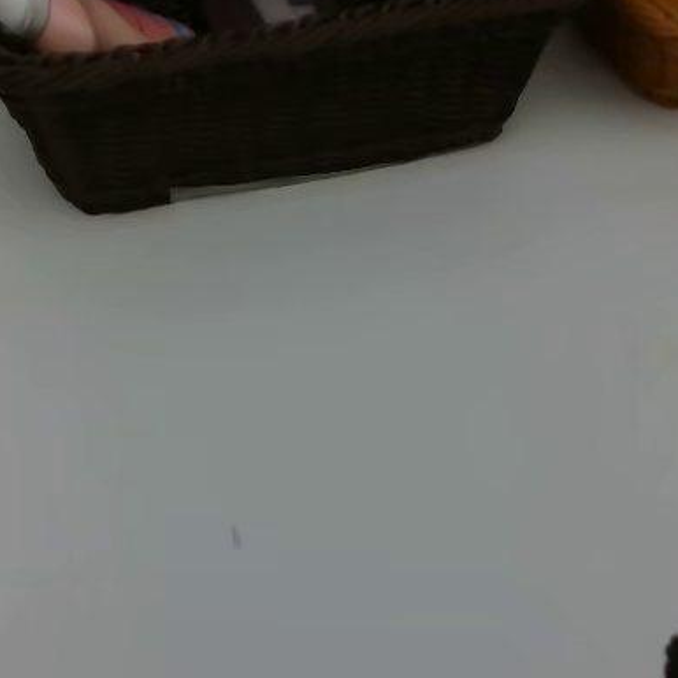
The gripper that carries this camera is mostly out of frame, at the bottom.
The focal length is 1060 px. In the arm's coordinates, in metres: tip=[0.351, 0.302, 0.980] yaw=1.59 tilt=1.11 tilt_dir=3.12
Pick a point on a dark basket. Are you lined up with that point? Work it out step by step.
Dark basket: pixel (278, 102)
Going straight down, the gripper lands: below the image
Offset right in the image ≈ 0.007 m
Offset up in the image ≈ 0.371 m
Image right, in the arm's axes = (cos(yaw), sin(yaw)) = (cos(1.59), sin(1.59)) = (-0.019, 1.000)
Image up, in the arm's axes = (-sin(yaw), cos(yaw)) = (-1.000, -0.019)
Move = offset right × image right + offset up × image up = 0.007 × (-0.019, 1.000) + 0.371 × (-1.000, -0.019) = (-0.371, 0.000) m
New position = tip + move = (0.351, 0.302) + (-0.371, 0.000) = (-0.020, 0.302) m
Length of the move = √((-0.371)² + 0.000²) = 0.371 m
Lined up (within 0.02 m)? 0.371 ≥ 0.02, so no
